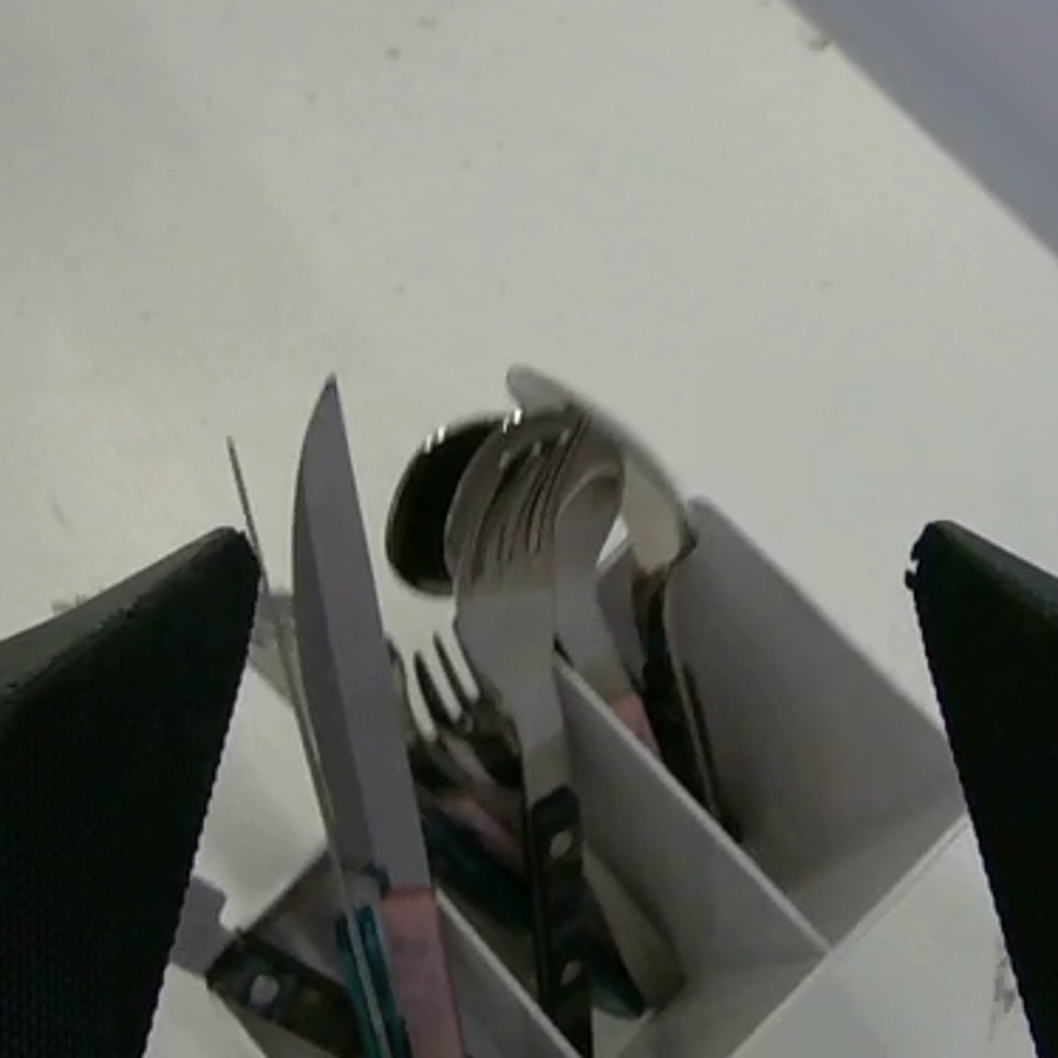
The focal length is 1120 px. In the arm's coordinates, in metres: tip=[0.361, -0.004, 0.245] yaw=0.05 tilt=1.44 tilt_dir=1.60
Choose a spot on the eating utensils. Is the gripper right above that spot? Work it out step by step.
Eating utensils: at (521, 666)
Going straight down, the gripper lands at: (478, 768)
Gap right in the picture ≈ 0.007 m
Gap up in the picture ≈ 0.018 m
Picture right, in the arm's axes = (cos(yaw), sin(yaw)) = (cos(0.05), sin(0.05)) = (0.999, 0.050)
Picture up, in the arm's axes = (-sin(yaw), cos(yaw)) = (-0.050, 0.999)
Move = gap right * picture right + gap up * picture up = 0.007 * (0.999, 0.050) + 0.018 * (-0.050, 0.999) = (0.006, 0.018) m
New position = tip + move = (0.361, -0.004) + (0.006, 0.018) = (0.367, 0.014) m
Distance to move = sqrt(0.006^2 + 0.018^2) = 0.019 m
Lined up (within 0.02 m)? 0.019 < 0.02, so yes
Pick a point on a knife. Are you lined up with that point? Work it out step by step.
Knife: at (340, 606)
Going straight down, the gripper lands at: (478, 768)
Gap right in the picture ≈ -0.033 m
Gap up in the picture ≈ 0.006 m
Picture right, in the arm's axes = (cos(yaw), sin(yaw)) = (cos(0.05), sin(0.05)) = (0.999, 0.050)
Picture up, in the arm's axes = (-sin(yaw), cos(yaw)) = (-0.050, 0.999)
Move = gap right * picture right + gap up * picture up = -0.033 * (0.999, 0.050) + 0.006 * (-0.050, 0.999) = (-0.033, 0.004) m
New position = tip + move = (0.361, -0.004) + (-0.033, 0.004) = (0.328, 0.000) m
Distance to move = sqrt((-0.033)^2 + 0.004^2) = 0.033 m
Lined up (within 0.02 m)? 0.033 >= 0.02, so no
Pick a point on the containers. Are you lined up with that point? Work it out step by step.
Containers: at (779, 671)
Going straight down, the gripper lands at: (478, 768)
Gap right in the picture ≈ 0.069 m
Gap up in the picture ≈ 0.023 m
Picture right, in the arm's axes = (cos(yaw), sin(yaw)) = (cos(0.05), sin(0.05)) = (0.999, 0.050)
Picture up, in the arm's axes = (-sin(yaw), cos(yaw)) = (-0.050, 0.999)
Move = gap right * picture right + gap up * picture up = 0.069 * (0.999, 0.050) + 0.023 * (-0.050, 0.999) = (0.068, 0.026) m
New position = tip + move = (0.361, -0.004) + (0.068, 0.026) = (0.429, 0.022) m
Distance to move = sqrt(0.068^2 + 0.026^2) = 0.073 m
Lined up (within 0.02 m)? 0.073 >= 0.02, so no
